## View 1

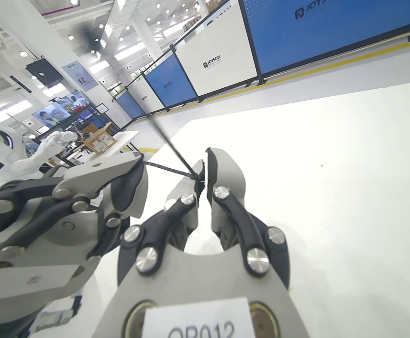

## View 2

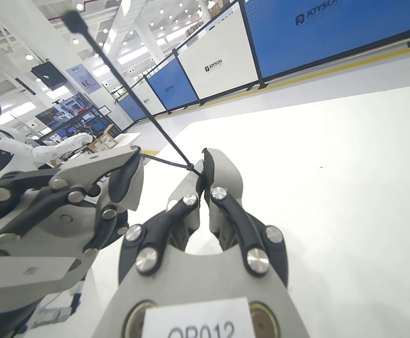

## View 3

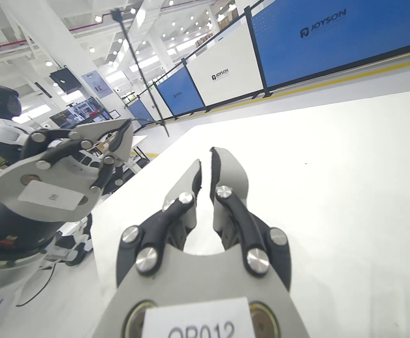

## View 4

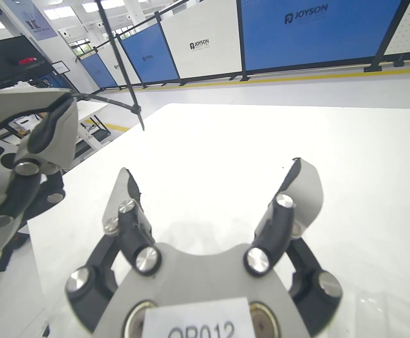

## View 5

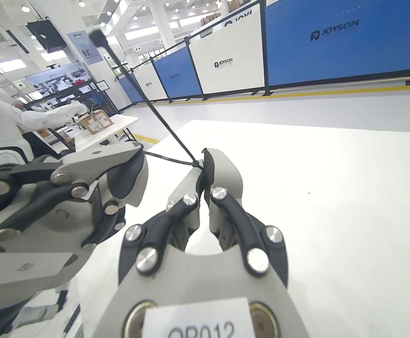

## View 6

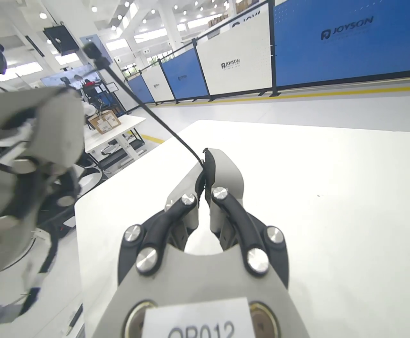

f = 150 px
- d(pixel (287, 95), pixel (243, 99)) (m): 0.67
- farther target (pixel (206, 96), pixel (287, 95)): pixel (206, 96)
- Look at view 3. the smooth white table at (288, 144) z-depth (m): 0.32
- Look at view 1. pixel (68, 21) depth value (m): 3.65
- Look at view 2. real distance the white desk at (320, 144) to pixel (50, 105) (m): 5.95
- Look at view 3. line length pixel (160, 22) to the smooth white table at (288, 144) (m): 6.23
